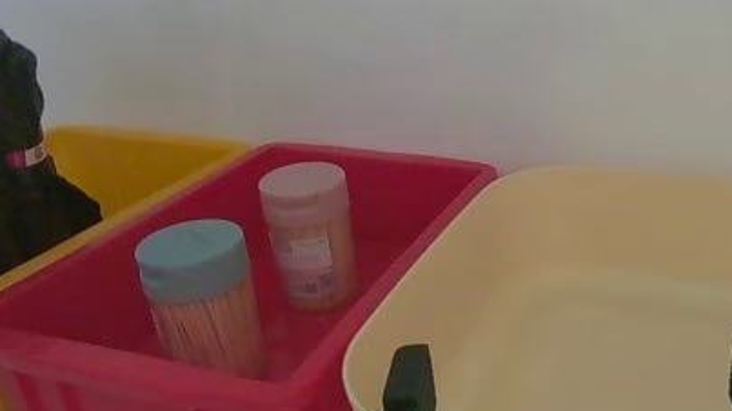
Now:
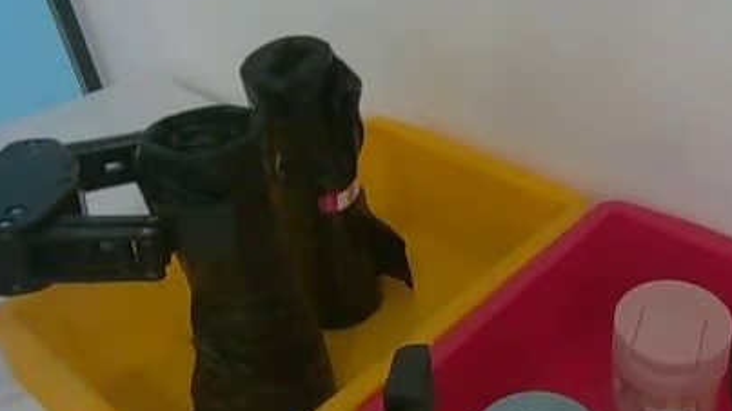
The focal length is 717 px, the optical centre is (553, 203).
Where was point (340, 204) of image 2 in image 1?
[28, 161]
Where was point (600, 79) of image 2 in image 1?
[244, 51]
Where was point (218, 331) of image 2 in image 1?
out of view
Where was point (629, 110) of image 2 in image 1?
[270, 71]
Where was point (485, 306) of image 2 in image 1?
[162, 203]
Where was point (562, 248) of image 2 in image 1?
[227, 170]
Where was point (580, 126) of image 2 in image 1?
[238, 94]
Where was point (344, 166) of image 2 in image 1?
[27, 125]
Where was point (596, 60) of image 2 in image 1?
[239, 38]
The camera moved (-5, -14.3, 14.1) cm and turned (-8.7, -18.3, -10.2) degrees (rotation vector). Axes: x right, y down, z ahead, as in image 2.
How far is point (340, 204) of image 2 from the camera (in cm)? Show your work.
In image 1: (28, 161)
Lens distortion: too large to triangulate
Depth by eye ≈ 36.1 cm
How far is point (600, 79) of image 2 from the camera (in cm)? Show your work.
In image 1: (244, 51)
Lens distortion: small
Corrected for the turn = (244, 51) rotated by (8.7, 18.3, 10.2) degrees = (521, -83)
Shift in y = -83 - 79 = -162 px
Pixels from centre = -83 - 203 = -286 px
Depth = (focal length · move down - pixels from centre · move ahead) / shift = (717 · (-14.3) - (-286) · 14.1) / (-162) = (-10253.1 - (-4032.6)) / (-162) = -6220.5 / (-162) = 38.4 cm
